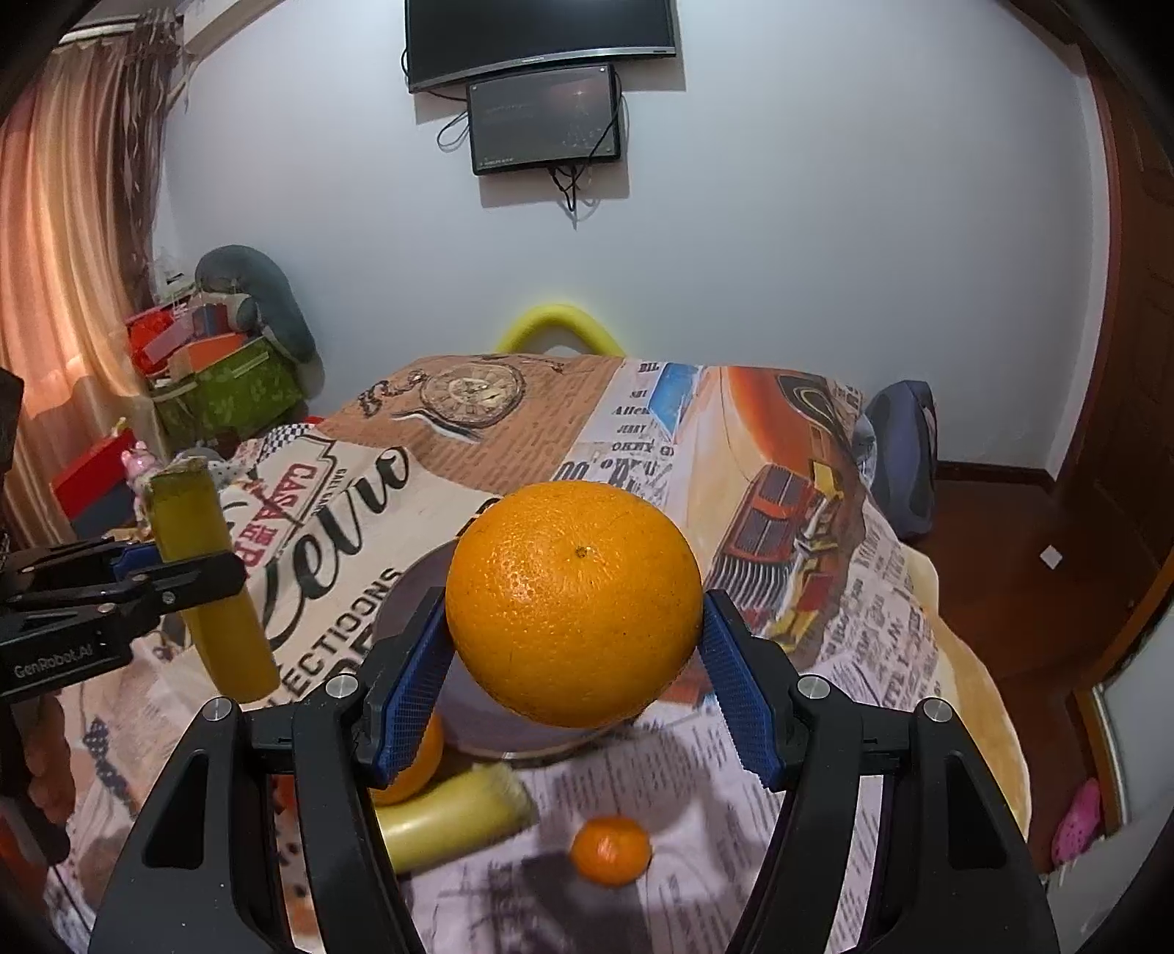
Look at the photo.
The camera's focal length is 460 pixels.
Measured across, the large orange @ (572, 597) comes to 2.2 inches.
